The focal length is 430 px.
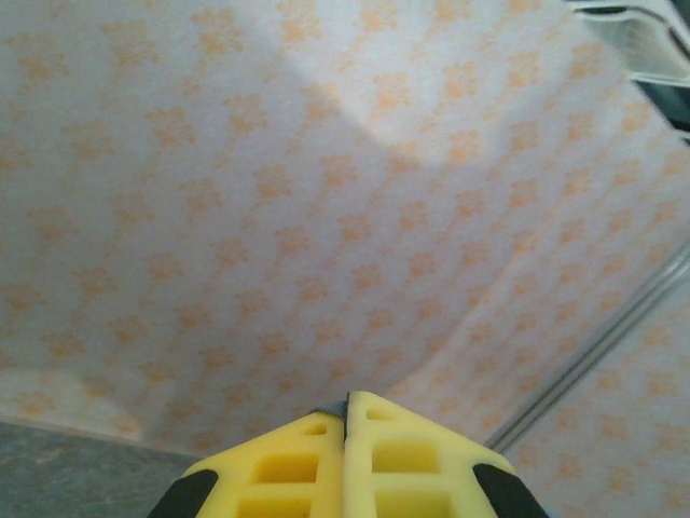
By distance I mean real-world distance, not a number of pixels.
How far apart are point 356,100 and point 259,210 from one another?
19.6 cm

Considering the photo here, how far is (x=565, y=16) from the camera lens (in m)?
0.550

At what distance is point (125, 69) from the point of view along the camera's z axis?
46.8 cm

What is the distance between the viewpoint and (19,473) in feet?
1.968

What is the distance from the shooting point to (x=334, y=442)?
0.073 metres

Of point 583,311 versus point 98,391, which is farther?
point 583,311

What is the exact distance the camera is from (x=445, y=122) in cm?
58.9

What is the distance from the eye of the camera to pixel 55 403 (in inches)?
26.18

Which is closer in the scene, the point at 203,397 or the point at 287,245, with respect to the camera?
the point at 287,245

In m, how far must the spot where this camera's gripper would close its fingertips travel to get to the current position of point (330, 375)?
0.708

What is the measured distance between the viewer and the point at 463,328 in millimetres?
800

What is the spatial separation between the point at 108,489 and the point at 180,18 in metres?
0.672

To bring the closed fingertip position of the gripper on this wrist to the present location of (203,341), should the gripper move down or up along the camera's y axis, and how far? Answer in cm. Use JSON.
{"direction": "down", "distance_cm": 9.5}

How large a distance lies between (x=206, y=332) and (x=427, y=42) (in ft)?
1.714

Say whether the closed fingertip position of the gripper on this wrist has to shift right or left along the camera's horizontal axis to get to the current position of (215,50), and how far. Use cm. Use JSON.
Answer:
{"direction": "left", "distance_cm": 14.3}

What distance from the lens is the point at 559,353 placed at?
903 mm

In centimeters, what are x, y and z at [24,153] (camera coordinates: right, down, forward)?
(-36.5, -12.3, 48.6)

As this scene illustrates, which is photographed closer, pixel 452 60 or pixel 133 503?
pixel 452 60

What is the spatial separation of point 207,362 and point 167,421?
0.148 m

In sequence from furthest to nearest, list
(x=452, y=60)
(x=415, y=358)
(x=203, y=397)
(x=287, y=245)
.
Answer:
1. (x=415, y=358)
2. (x=203, y=397)
3. (x=287, y=245)
4. (x=452, y=60)

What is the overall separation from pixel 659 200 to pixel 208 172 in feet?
2.519

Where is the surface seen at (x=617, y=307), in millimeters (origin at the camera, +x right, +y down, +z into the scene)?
(575, 97, 870)

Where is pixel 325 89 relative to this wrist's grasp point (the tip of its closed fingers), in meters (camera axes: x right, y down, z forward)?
(-0.020, -0.249, 0.437)

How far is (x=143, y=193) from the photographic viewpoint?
1.772 ft

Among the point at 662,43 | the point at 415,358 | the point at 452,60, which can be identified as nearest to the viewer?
the point at 452,60

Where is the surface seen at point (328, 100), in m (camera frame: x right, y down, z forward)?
(-0.015, -0.202, 0.538)

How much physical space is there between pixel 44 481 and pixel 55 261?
327mm
